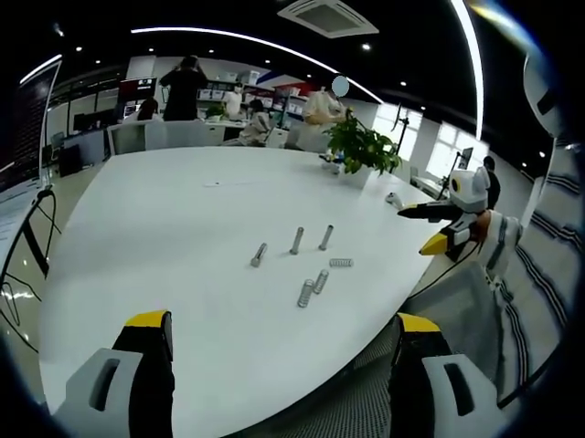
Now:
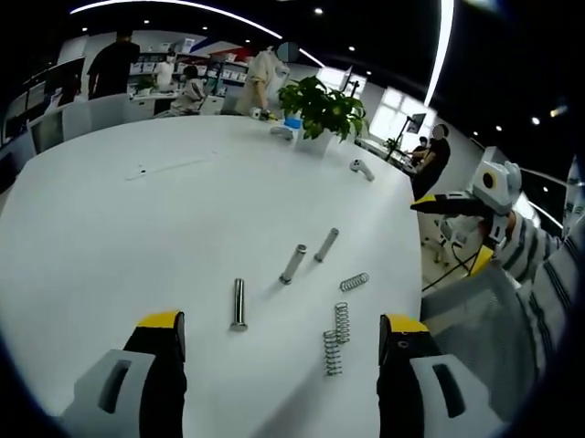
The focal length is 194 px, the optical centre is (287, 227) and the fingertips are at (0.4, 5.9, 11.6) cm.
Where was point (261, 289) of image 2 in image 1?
[276, 252]
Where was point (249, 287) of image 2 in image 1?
[270, 250]
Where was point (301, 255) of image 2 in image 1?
[300, 233]
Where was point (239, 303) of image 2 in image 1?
[260, 254]
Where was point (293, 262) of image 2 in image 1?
[297, 239]
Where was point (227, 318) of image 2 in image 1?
[249, 259]
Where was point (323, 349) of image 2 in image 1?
[301, 292]
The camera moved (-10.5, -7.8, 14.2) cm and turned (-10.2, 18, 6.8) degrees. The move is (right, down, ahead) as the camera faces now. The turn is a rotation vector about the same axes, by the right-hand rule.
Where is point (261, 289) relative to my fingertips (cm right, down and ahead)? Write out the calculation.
In image 1: (276, 252)
Lens distortion: small
With the camera's turn undone = (276, 252) rotated by (10.2, -18, -6.8) degrees = (213, 223)
Parallax in y = 223 - 289 = -66 px
Pixels from centre = 223 - 227 = -4 px
Depth = (focal length * move down - pixels from centre * move ahead) / parallax = (194 * (-7.8) - (-4) * 14.2) / (-66) = (-1513.2 - (-56.8)) / (-66) = -1456.4 / (-66) = 22.1 cm
Right of the camera: about -3.1 cm
Down from the camera: about 7.4 cm
From the fingertips = (right, down, depth) - fingertips = (-3.1, 7.4, 22.1) - (0.4, 5.9, 11.6) = (-3.5, 1.5, 10.5) cm
If I closed now, would that point be between the fingertips? no
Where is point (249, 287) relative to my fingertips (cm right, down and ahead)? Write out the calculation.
In image 1: (270, 250)
Lens distortion: small
With the camera's turn undone = (270, 250) rotated by (10.2, -18, -6.8) degrees = (206, 221)
Parallax in y = 221 - 287 = -66 px
Pixels from centre = 221 - 227 = -6 px
Depth = (focal length * move down - pixels from centre * move ahead) / parallax = (194 * (-7.8) - (-6) * 14.2) / (-66) = (-1513.2 - (-85.2)) / (-66) = -1428 / (-66) = 21.6 cm
Right of the camera: about -4.3 cm
Down from the camera: about 7.1 cm
From the fingertips = (right, down, depth) - fingertips = (-4.3, 7.1, 21.6) - (0.4, 5.9, 11.6) = (-4.7, 1.2, 10.0) cm
If I closed now, would that point be between the fingertips? no
